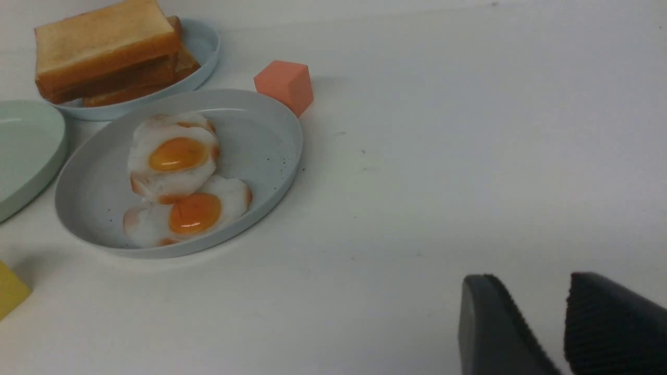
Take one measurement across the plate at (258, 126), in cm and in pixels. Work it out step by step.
True size ≈ 18.5 cm
Opposite edges: (61, 221), (300, 128)
Apparent size = √((300 − 61)² + (221 − 128)²) = 256 px
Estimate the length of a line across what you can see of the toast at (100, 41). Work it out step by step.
True size ≈ 12.3 cm
Opposite edges: (36, 64), (166, 18)
Apparent size = √((166 − 36)² + (64 − 18)²) = 138 px
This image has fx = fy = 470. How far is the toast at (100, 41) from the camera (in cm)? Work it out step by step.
Distance from the camera = focal length × true size ÷ apparent size = 470 × 12.3 ÷ 138 = 41.9 cm
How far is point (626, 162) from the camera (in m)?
0.33
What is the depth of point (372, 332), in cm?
26.2
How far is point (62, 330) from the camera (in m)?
0.29
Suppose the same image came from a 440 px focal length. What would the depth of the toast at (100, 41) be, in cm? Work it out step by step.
Distance from the camera = focal length × true size ÷ apparent size = 440 × 12.3 ÷ 138 = 39.2 cm
